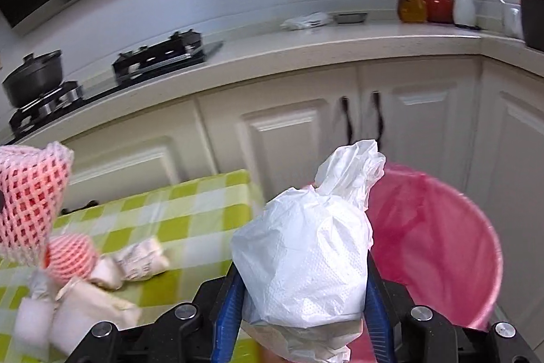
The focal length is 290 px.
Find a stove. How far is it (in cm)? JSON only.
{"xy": [182, 50], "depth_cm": 58.2}
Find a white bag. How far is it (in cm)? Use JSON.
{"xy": [301, 257], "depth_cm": 9.1}
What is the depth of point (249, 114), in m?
0.51
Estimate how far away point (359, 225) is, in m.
0.10
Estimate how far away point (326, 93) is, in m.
0.51
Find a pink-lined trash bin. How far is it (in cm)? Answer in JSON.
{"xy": [436, 244], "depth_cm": 32.2}
